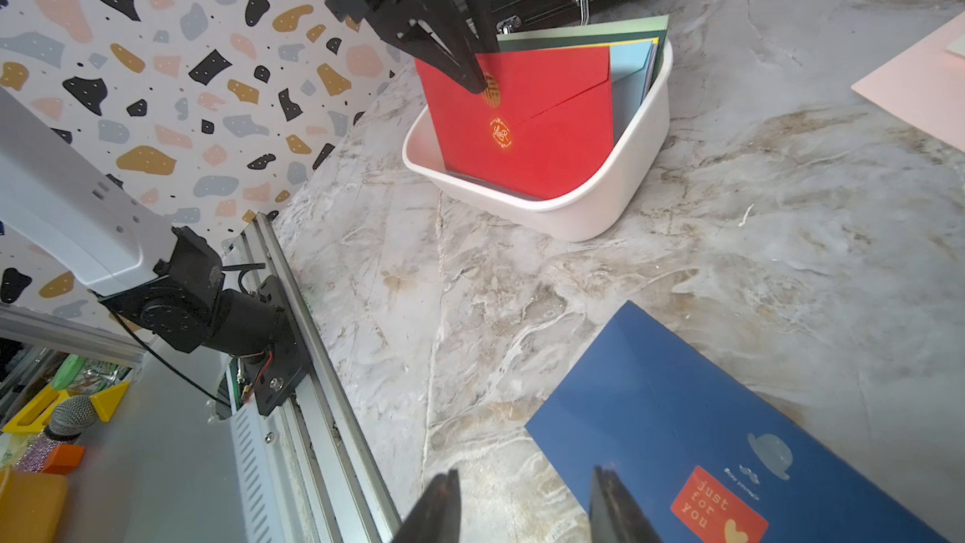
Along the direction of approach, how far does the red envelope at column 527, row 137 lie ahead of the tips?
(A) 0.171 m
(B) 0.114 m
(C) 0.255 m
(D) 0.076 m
(C) 0.255 m
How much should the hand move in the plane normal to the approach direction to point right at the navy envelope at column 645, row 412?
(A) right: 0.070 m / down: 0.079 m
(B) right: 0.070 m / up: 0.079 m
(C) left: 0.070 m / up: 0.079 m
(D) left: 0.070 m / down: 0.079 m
(A) right: 0.070 m / down: 0.079 m
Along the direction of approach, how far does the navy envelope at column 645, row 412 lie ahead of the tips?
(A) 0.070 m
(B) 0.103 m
(B) 0.103 m
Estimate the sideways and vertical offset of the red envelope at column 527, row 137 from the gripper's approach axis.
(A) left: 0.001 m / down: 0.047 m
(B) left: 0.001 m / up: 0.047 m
(B) left: 0.001 m / up: 0.047 m
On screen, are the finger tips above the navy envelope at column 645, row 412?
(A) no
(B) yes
(A) no
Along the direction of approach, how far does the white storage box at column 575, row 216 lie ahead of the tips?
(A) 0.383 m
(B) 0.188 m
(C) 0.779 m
(B) 0.188 m
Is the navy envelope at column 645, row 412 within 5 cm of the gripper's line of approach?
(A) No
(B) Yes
(A) No
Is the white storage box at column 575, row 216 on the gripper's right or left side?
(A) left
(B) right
(B) right
